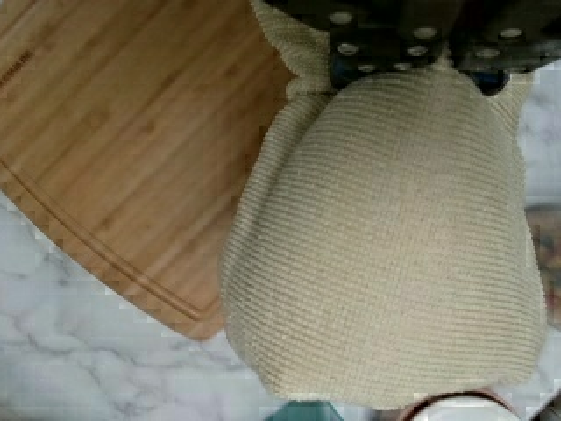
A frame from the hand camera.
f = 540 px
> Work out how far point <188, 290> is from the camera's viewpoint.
45.0 cm
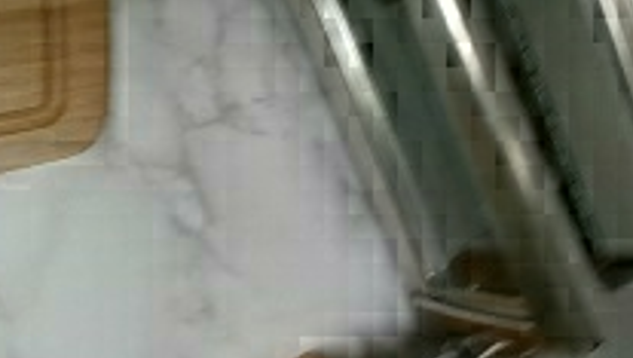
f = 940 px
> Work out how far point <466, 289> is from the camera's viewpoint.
42.9 cm
